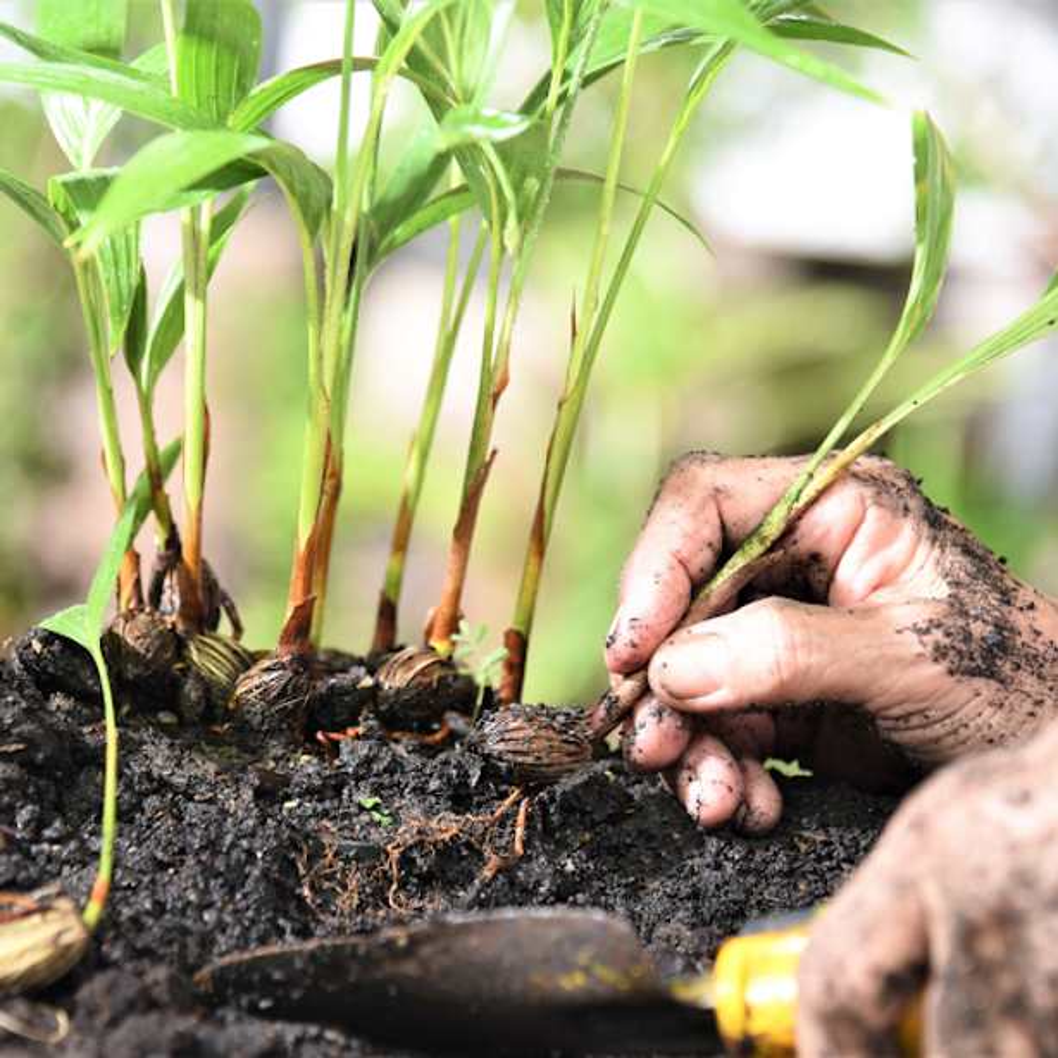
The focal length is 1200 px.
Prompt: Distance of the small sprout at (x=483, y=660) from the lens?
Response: 33cm

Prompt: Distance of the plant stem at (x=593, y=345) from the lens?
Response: 32cm

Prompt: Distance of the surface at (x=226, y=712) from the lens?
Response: 31cm

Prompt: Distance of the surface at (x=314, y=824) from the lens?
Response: 28cm

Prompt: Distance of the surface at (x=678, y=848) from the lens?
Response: 30cm

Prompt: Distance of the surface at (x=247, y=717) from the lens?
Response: 30cm

